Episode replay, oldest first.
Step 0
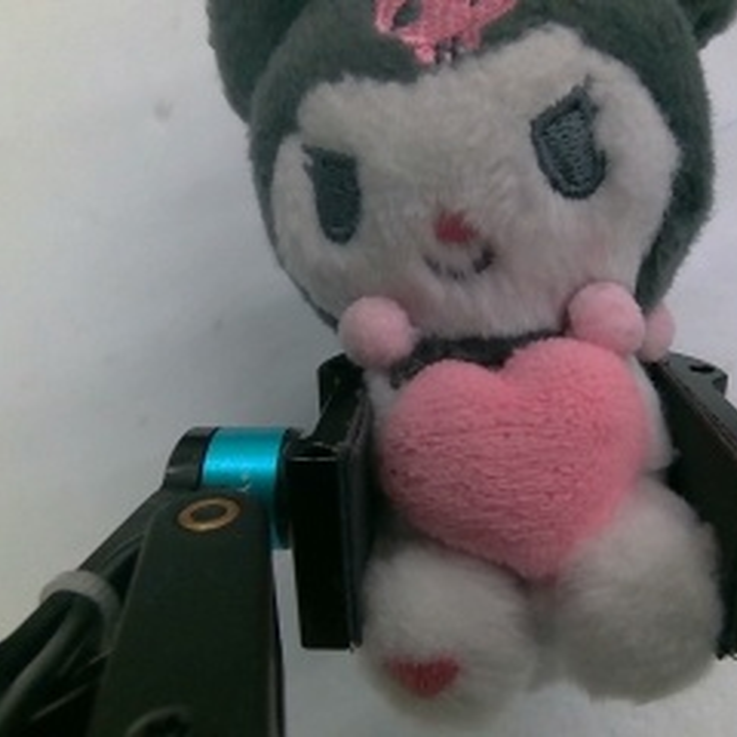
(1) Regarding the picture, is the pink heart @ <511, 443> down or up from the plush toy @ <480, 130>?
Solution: Down.
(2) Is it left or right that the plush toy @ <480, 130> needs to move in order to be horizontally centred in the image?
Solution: Left.
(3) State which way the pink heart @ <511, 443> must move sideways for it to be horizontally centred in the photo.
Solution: Left.
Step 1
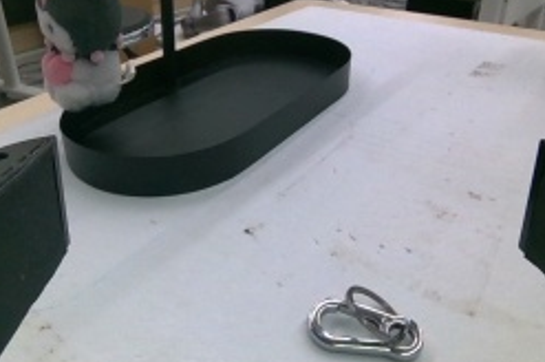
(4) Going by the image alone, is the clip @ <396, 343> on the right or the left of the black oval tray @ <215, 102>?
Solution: Right.
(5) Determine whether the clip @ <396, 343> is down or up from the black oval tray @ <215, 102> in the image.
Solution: Down.
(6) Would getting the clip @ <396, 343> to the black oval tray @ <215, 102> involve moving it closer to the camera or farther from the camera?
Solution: Farther.
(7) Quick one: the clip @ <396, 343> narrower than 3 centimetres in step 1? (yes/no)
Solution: No.
